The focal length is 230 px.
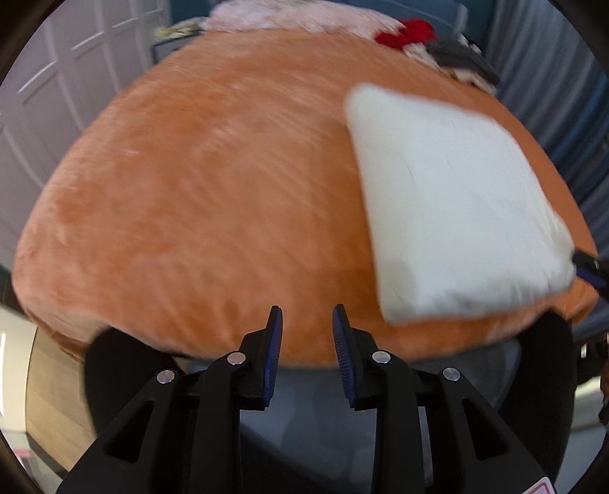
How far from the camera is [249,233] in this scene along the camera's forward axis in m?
0.23

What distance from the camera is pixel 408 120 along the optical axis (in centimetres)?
19.0

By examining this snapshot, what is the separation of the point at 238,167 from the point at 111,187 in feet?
0.65

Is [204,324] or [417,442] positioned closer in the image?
[417,442]

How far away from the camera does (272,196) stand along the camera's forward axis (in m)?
0.26

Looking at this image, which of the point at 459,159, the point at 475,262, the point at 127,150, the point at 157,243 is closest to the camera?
the point at 475,262

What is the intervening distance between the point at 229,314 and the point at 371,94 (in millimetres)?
288

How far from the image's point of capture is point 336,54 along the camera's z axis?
1.929 feet

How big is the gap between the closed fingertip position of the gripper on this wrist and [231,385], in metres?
0.07

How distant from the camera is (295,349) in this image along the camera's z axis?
18.7 cm

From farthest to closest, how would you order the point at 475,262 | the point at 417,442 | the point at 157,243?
the point at 157,243
the point at 475,262
the point at 417,442

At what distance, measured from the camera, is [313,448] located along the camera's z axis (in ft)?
0.55

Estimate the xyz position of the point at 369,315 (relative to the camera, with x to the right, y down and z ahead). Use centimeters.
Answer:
(5.7, 5.5, 20.4)

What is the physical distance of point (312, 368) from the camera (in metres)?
0.19

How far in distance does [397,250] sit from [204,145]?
29.5cm

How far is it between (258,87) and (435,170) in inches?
16.71

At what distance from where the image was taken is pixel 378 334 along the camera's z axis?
0.20 meters

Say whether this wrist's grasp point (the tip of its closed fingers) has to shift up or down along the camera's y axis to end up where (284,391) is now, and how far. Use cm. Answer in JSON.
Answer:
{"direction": "down", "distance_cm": 9.3}

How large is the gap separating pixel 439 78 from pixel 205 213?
3.549 feet

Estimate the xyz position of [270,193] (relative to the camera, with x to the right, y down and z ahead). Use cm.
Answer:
(-4.0, -7.0, 25.8)

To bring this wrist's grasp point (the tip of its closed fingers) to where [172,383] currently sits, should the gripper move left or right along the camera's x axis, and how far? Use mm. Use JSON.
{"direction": "left", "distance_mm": 44}

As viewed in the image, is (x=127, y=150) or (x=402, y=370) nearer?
(x=402, y=370)

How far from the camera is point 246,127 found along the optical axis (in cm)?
31.9

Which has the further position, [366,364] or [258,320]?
[258,320]

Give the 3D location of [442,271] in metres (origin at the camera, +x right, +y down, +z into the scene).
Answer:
(0.089, 0.011, 0.136)

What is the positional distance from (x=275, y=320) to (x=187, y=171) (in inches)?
9.91

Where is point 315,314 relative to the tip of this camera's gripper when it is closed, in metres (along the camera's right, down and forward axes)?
(0.008, 0.017, 0.070)
